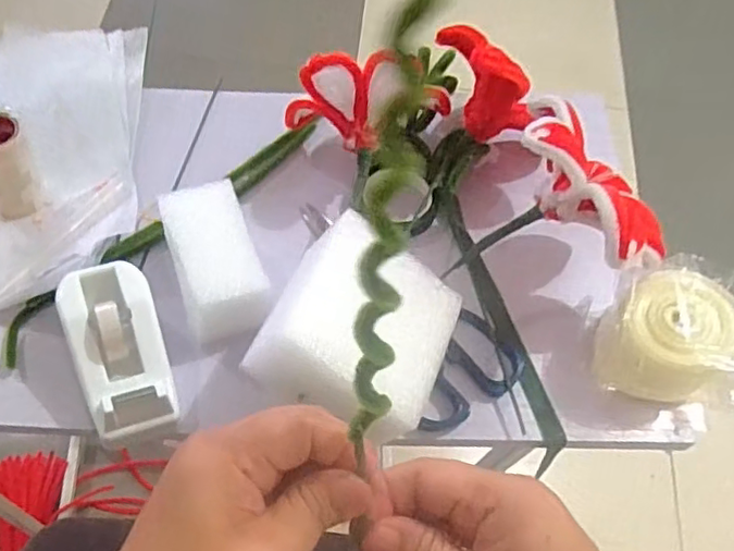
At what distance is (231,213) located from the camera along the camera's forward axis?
0.399 m

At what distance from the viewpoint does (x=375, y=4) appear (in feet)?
5.417

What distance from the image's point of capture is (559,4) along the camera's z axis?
1.757 meters

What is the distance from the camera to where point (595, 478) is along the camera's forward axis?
1083mm

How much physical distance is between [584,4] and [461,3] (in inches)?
11.06

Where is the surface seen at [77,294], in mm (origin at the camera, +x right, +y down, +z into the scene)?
(-168, 11, 358)

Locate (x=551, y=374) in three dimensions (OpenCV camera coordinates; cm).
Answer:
(11.0, 6.3, 41.9)

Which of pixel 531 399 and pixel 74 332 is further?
pixel 531 399

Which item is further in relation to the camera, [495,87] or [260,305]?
[495,87]

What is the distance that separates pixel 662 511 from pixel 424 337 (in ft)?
2.948

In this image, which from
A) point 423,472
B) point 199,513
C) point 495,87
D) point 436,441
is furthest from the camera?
point 495,87

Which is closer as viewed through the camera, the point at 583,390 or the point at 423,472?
the point at 423,472

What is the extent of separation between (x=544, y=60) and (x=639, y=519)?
45.60 inches

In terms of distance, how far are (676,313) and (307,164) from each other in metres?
0.260

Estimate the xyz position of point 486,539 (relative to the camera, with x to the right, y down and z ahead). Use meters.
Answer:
(0.043, 0.097, 0.238)

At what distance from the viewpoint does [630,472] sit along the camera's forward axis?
3.610 ft

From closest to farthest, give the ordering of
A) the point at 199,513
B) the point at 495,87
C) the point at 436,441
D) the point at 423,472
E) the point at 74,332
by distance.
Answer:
the point at 199,513
the point at 423,472
the point at 74,332
the point at 436,441
the point at 495,87

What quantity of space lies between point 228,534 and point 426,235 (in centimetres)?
29.0

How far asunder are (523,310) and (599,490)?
2.486 feet

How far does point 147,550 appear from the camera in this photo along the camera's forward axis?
0.683ft

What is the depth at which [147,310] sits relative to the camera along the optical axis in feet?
1.201

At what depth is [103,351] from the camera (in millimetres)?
349

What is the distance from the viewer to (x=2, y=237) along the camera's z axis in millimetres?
407
